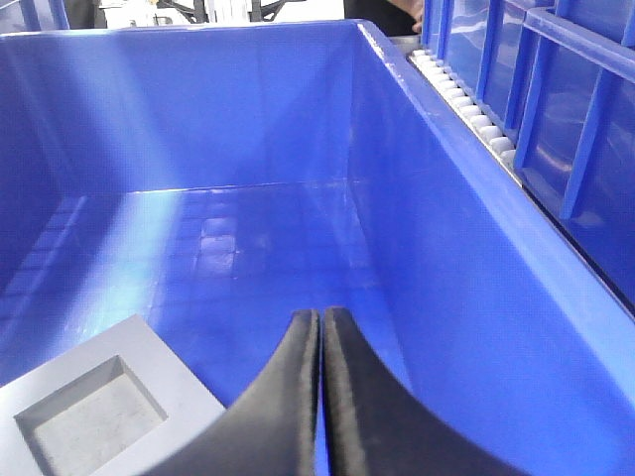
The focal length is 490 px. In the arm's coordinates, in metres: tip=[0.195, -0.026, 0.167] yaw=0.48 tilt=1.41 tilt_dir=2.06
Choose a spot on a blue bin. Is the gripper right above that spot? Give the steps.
Blue bin: pixel (437, 228)
Going straight down, the gripper lands: below the image
Error right in the image: about 0.064 m
Error up in the image: about 0.136 m
Image right, in the arm's axes = (cos(yaw), sin(yaw)) = (cos(0.48), sin(0.48)) = (0.887, 0.462)
Image up, in the arm's axes = (-sin(yaw), cos(yaw)) = (-0.462, 0.887)
Move = error right * image right + error up * image up = 0.064 * (0.887, 0.462) + 0.136 * (-0.462, 0.887) = (-0.006, 0.150) m
Target = tip + move = (0.195, -0.026) + (-0.006, 0.150) = (0.189, 0.124) m
Distance to move = sqrt((-0.006)^2 + 0.150^2) = 0.150 m
Lined up (within 0.02 m)? 0.150 >= 0.02, so no
